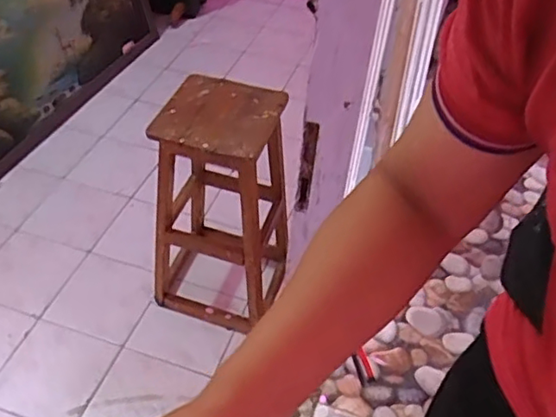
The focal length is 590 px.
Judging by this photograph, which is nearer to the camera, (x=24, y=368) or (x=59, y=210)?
(x=24, y=368)

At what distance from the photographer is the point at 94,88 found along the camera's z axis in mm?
2675

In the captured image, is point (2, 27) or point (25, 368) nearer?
point (25, 368)

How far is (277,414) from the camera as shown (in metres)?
0.412

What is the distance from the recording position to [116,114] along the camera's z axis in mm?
2651

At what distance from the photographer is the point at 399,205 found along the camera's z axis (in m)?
0.448

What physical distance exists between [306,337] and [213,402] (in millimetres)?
78

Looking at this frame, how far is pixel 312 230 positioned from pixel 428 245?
0.676 metres

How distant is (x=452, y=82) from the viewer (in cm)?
36.3

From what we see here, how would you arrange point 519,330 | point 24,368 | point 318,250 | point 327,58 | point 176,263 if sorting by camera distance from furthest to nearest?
point 176,263 → point 24,368 → point 327,58 → point 519,330 → point 318,250

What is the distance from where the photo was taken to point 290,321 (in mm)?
421

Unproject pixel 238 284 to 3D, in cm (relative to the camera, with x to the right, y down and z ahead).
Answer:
(-13.8, 26.7, 207.6)

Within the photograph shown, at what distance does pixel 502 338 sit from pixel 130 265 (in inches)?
64.62

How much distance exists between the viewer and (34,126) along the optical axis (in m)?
2.406

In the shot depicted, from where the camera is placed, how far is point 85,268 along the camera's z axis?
6.663 feet

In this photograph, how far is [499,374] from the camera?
58.9 centimetres

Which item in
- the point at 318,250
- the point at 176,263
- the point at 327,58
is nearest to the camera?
the point at 318,250

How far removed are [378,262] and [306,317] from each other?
0.223 feet

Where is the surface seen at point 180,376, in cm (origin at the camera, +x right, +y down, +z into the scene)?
(-29.7, 51.0, 178.7)

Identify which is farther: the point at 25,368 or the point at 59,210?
the point at 59,210

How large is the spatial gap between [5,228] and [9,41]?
0.711 m

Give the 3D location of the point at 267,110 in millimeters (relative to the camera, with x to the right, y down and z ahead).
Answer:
(-28, -256, 1536)

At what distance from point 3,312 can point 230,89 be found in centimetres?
104.5
